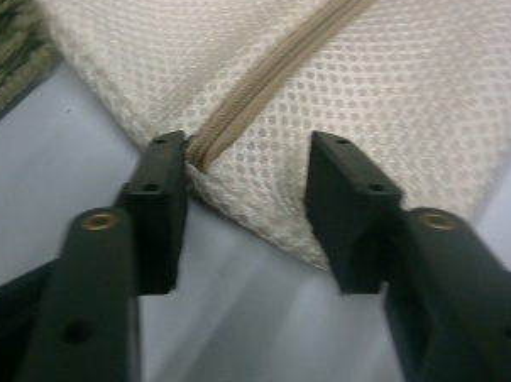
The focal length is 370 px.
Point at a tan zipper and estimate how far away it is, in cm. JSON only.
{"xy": [273, 70], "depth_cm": 10.9}
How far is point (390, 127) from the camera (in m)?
0.105
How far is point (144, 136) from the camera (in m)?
0.103
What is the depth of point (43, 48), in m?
0.114
